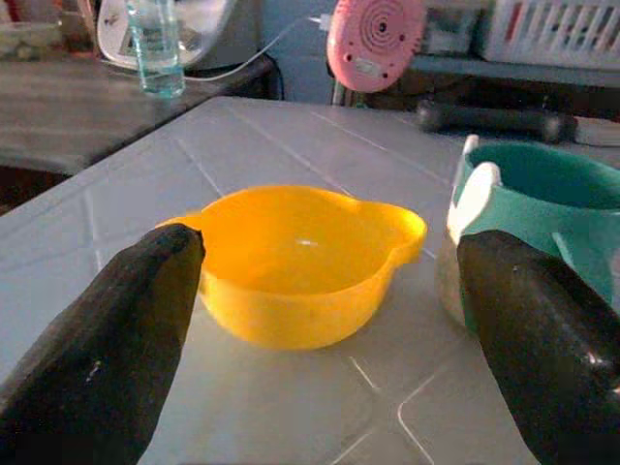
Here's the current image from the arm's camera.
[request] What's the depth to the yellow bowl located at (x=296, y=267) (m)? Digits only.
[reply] 0.242
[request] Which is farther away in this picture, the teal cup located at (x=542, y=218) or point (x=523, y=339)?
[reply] teal cup located at (x=542, y=218)
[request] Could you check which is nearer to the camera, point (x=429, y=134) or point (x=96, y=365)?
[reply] point (x=96, y=365)
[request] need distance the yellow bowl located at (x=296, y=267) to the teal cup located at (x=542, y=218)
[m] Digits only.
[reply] 0.136
